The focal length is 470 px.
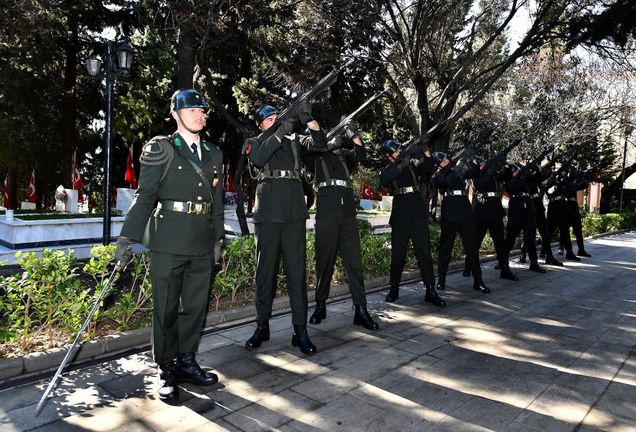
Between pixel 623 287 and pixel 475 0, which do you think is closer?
pixel 623 287

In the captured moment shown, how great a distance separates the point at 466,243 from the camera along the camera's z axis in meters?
7.99

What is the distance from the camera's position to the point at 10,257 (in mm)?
10930

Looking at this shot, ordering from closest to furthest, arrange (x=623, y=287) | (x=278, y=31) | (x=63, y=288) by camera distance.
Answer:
(x=63, y=288)
(x=623, y=287)
(x=278, y=31)

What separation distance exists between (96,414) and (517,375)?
3569 mm

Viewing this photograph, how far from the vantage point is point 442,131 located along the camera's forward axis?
13.9 meters

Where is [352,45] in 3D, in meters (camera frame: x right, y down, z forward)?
(1.04, -5.11, 14.07)

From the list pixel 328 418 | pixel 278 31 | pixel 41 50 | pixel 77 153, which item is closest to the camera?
pixel 328 418

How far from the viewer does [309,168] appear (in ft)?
57.9

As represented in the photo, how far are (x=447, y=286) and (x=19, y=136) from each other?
2505 cm

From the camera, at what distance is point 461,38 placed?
587 inches

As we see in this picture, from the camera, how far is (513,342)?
17.3 feet

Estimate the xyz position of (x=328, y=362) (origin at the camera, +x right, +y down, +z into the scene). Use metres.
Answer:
(0.11, 1.42, 4.54)

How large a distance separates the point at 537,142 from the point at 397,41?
30.1ft

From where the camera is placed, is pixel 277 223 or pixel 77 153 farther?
pixel 77 153

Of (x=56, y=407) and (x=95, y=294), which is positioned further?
(x=95, y=294)

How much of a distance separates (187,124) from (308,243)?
406 cm

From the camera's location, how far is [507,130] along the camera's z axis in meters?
20.2

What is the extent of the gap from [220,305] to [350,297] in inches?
84.9

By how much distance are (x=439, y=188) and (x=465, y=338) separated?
3414 millimetres

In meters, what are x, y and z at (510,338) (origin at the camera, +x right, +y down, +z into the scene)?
(2.21, 1.41, 5.38)

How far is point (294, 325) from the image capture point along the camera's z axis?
4.91m

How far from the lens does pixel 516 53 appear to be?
12.8 meters
